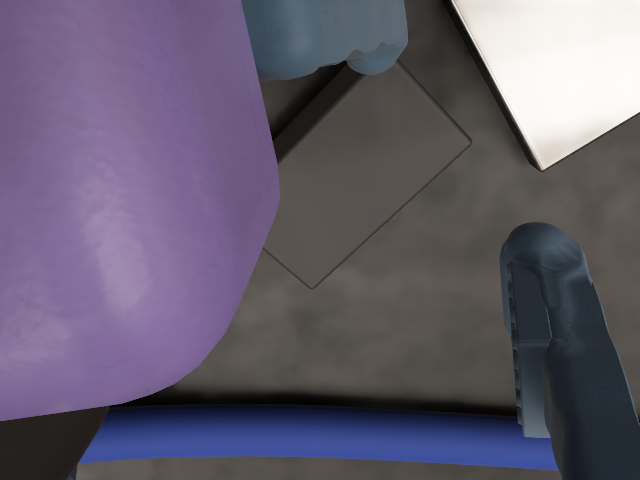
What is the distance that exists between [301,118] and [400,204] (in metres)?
0.06

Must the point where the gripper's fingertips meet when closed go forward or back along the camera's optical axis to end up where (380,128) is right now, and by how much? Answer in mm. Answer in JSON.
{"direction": "forward", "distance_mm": 77}

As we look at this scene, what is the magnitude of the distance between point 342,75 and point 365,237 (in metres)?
0.07

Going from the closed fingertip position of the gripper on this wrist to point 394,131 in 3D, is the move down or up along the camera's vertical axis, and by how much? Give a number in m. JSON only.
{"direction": "up", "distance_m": 0.060}

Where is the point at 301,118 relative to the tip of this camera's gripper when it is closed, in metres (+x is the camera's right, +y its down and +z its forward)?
(0.000, -0.072, 0.106)

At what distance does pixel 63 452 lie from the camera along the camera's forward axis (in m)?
0.06

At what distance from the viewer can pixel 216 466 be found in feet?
1.12

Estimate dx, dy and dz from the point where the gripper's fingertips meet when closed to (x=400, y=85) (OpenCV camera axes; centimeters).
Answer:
(3.8, -7.6, 7.0)

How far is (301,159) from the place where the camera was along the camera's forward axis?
0.21 metres

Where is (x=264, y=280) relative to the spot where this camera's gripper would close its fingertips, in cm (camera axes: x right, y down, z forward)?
(-2.1, 0.2, 15.7)

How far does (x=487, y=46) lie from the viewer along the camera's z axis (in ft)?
0.77

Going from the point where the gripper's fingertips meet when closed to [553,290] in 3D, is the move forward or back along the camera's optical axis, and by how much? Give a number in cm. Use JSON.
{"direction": "back", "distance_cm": 3.0}

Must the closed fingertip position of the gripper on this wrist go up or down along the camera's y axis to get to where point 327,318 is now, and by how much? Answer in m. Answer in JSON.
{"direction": "down", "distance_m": 0.023}

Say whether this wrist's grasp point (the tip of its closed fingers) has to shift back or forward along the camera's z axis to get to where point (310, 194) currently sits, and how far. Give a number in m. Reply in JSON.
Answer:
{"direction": "forward", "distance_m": 0.086}

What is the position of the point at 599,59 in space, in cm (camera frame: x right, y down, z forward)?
(11.8, -7.6, 23.7)

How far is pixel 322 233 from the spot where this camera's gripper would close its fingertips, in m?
0.10

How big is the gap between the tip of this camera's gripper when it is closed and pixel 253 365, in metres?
0.19

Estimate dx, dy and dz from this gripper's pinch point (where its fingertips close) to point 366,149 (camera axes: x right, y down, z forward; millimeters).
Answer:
(26, -54, 80)

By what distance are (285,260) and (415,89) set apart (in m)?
0.09

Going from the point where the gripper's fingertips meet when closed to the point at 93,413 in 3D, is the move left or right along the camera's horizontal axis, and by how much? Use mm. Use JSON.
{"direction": "left", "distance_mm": 18}
